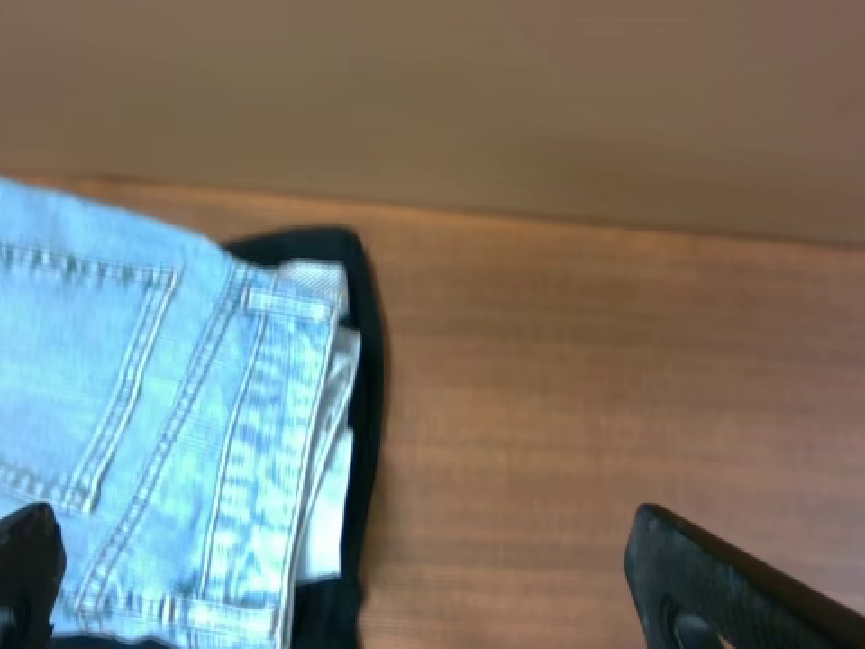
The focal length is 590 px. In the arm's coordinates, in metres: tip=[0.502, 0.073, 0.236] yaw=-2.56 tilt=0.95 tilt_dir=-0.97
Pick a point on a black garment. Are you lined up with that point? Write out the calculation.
Black garment: pixel (330, 601)
Going straight down, the gripper lands at: (358, 607)
Error right in the image ≈ -0.013 m
Error up in the image ≈ 0.002 m
Image right, in the arm's axes = (cos(yaw), sin(yaw)) = (cos(-2.56), sin(-2.56)) = (-0.836, -0.549)
Image up, in the arm's axes = (-sin(yaw), cos(yaw)) = (0.549, -0.836)
Move = error right · image right + error up · image up = -0.013 · (-0.836, -0.549) + 0.002 · (0.549, -0.836) = (0.012, 0.005) m
Target = tip + move = (0.502, 0.073) + (0.012, 0.005) = (0.514, 0.078) m
Distance to move = √(0.012² + 0.005²) = 0.013 m
Lined up (within 0.02 m)? 0.013 < 0.02, so yes
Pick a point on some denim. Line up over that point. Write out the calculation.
Denim: pixel (98, 370)
Going straight down, the gripper lands at: (358, 607)
Error right in the image ≈ -0.132 m
Error up in the image ≈ 0.106 m
Image right, in the arm's axes = (cos(yaw), sin(yaw)) = (cos(-2.56), sin(-2.56)) = (-0.836, -0.549)
Image up, in the arm's axes = (-sin(yaw), cos(yaw)) = (0.549, -0.836)
Move = error right · image right + error up · image up = -0.132 · (-0.836, -0.549) + 0.106 · (0.549, -0.836) = (0.169, -0.016) m
Target = tip + move = (0.502, 0.073) + (0.169, -0.016) = (0.671, 0.057) m
Distance to move = √(0.169² + (-0.016)²) = 0.170 m
Lined up already (within 0.02 m)? 0.170 ≥ 0.02, so no
